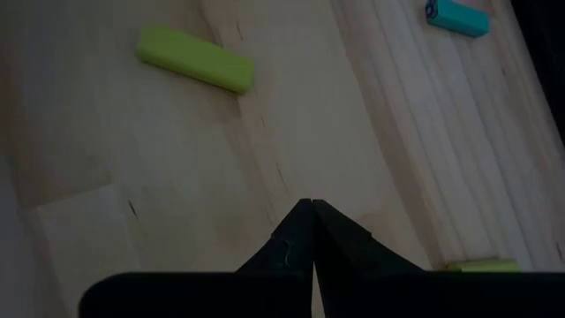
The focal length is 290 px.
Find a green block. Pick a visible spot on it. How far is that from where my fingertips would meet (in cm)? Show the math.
Where the fingertips would meet: pixel (312, 210), depth ≈ 10.9 cm
Green block: pixel (169, 49), depth ≈ 18.6 cm
Forward = object depth − fingertip depth = 18.6 − 10.9 = 7.7 cm
Right of the fingertips ≈ -8.6 cm
Down from the fingertips ≈ -9.2 cm
Total distance = √(forward² + right² + down²) = √(7.7² + (-8.6)² + (-9.2)²) = 14.8 cm
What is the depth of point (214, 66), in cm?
19.5
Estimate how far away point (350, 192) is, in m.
0.234
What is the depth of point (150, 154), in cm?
18.5
